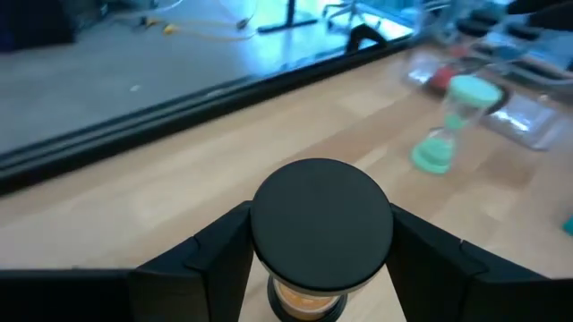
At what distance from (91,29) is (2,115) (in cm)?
121.7

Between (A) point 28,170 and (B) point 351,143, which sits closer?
(A) point 28,170

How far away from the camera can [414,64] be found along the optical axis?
0.44 metres

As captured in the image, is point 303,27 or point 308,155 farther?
point 303,27

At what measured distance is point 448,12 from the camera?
1.413 ft

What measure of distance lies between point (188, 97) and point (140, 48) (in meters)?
0.79

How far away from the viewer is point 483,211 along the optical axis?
0.29 meters

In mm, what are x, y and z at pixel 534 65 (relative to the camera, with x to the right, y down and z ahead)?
(451, -181, 528)

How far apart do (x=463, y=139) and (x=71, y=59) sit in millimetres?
2496

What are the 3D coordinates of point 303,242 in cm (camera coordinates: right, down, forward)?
(0.5, 2.4, 8.9)

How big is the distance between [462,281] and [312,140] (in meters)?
0.28

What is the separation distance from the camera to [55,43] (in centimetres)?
212.9

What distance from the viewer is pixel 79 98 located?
171.1 cm

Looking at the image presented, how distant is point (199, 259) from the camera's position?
0.06m

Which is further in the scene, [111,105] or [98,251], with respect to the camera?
[111,105]

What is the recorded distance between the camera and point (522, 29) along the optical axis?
40.6 cm

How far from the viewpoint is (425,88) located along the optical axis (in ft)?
1.48

